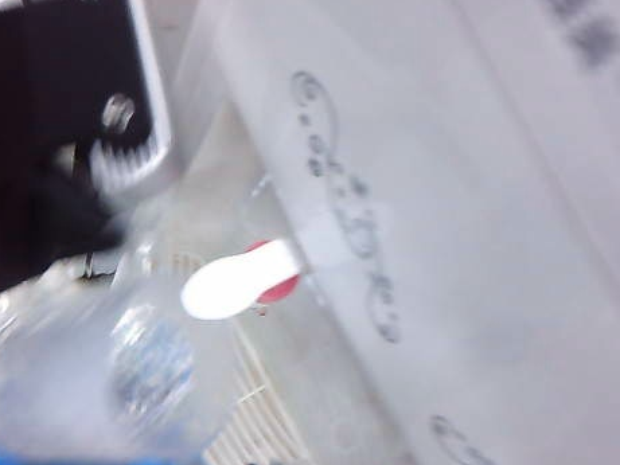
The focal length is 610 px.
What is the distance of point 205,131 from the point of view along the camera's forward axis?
0.840 ft

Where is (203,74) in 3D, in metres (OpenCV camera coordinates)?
(-0.040, -0.060, 0.233)

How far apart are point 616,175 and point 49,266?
176mm

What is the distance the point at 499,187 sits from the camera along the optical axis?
0.435ft

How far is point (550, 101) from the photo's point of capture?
0.376ft

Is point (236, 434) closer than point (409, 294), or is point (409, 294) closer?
point (409, 294)

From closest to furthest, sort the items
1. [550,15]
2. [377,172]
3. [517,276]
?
[550,15] → [517,276] → [377,172]

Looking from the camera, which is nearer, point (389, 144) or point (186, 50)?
point (389, 144)

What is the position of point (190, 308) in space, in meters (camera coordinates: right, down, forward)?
(-0.040, 0.026, 0.206)

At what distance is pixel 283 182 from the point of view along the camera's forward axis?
0.21 m

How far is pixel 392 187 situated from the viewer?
16.2 centimetres

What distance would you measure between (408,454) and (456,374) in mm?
56

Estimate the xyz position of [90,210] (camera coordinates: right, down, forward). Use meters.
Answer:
(-0.091, -0.009, 0.256)

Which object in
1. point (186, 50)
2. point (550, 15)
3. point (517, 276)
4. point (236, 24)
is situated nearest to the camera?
point (550, 15)

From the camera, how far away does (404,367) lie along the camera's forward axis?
7.49 inches

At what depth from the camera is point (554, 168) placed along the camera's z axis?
119 millimetres

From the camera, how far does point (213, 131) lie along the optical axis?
0.25 m

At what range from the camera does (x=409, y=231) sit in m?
0.16

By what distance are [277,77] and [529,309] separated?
102 mm

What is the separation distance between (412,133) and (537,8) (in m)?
0.04

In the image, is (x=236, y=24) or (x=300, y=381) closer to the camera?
(x=236, y=24)

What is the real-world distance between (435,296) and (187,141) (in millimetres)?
155

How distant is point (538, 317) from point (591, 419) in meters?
0.03
